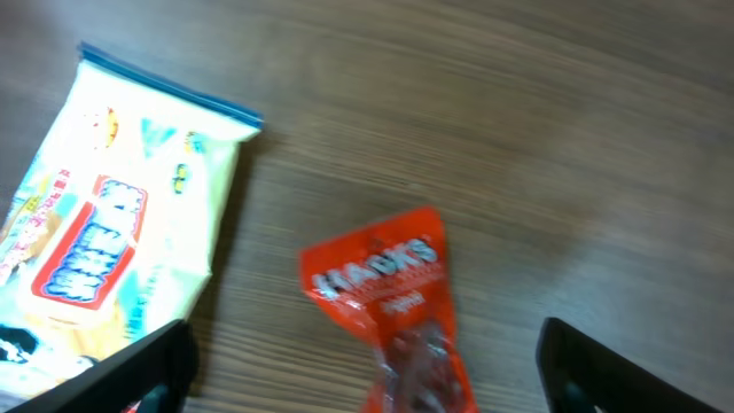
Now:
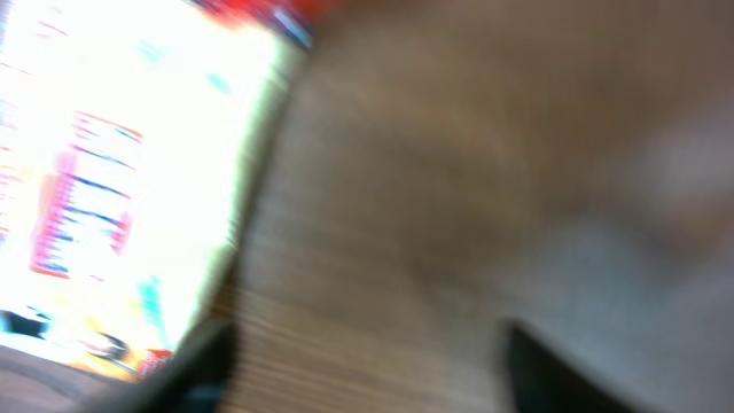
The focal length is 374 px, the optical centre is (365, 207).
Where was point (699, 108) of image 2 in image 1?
[530, 172]
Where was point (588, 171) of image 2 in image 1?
[478, 214]
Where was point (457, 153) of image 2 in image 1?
[393, 206]
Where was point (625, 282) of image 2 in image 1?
[520, 292]
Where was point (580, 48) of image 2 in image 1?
[457, 140]
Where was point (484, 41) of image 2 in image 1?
[402, 138]
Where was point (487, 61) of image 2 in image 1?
[405, 149]
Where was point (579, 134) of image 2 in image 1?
[468, 191]
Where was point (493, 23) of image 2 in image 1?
[406, 127]
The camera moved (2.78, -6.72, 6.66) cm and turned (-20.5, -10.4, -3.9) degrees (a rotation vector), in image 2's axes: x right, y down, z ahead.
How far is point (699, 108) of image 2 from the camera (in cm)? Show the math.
Same point in image 1: (530, 172)
Lens distortion: small
Corrected for the turn = (530, 172) rotated by (20.5, 10.4, 3.9) degrees = (652, 30)
Disparity in y = 30 - 108 = -78 px
Pixels from centre = 30 - 207 = -177 px
Depth = (focal length * move down - pixels from centre * move ahead) / disparity = (374 * (-6.72) - (-177) * 6.66) / (-78) = (-2513.28 - (-1178.82)) / (-78) = -1334.46 / (-78) = 17.1 cm
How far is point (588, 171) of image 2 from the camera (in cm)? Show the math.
Same point in image 1: (478, 214)
Lens distortion: small
Corrected for the turn = (478, 214) rotated by (20.5, 10.4, 3.9) degrees = (571, 81)
Disparity in y = 81 - 171 = -90 px
Pixels from centre = 81 - 207 = -126 px
Depth = (focal length * move down - pixels from centre * move ahead) / disparity = (374 * (-6.72) - (-126) * 6.66) / (-90) = (-2513.28 - (-839.16)) / (-90) = -1674.12 / (-90) = 18.6 cm
